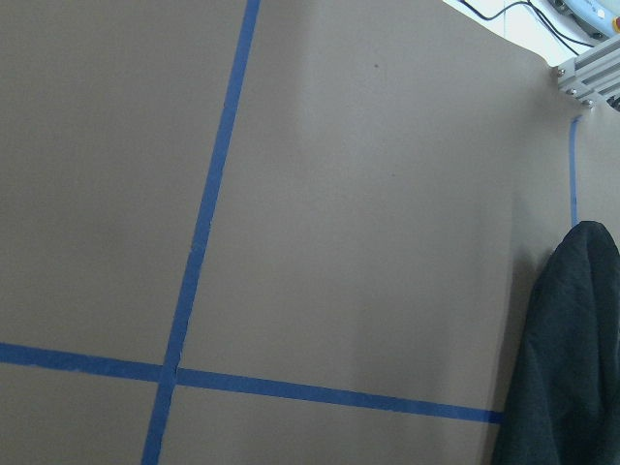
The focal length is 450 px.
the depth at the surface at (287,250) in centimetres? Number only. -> 33
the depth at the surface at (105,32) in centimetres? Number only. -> 30
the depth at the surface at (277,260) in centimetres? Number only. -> 32
